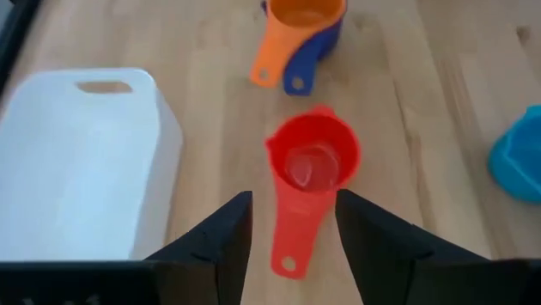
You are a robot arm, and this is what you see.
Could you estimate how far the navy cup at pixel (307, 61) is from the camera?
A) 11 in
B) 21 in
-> A)
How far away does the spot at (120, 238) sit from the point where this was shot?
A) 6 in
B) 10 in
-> B)
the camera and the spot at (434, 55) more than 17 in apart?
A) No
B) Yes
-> A)
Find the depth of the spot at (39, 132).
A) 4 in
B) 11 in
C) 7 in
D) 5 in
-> B)
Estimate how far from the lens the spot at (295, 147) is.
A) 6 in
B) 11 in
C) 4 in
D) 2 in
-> B)
